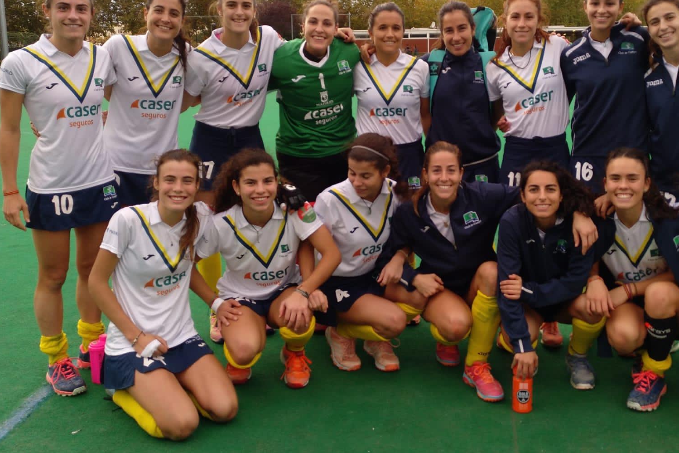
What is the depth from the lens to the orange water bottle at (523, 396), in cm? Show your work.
Edge pixels: (522, 378), (522, 413)
Real size across the line of sight ≈ 15.6 cm
Size in pixels = 413 − 378 = 35 px
Focal length ≈ 650 px
Distance from the camera = focal length × real size / size in pixels = 650 × 15.6 / 35 = 289.7 cm
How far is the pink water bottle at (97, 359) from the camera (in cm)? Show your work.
Edge pixels: (101, 334), (97, 384)
Real size across the line of sight ≈ 25.0 cm
Size in pixels = √((101 − 97)² + (384 − 334)²) = 50 px
Distance from the camera = focal length × real size / size in pixels = 650 × 25.0 / 50 = 325.0 cm
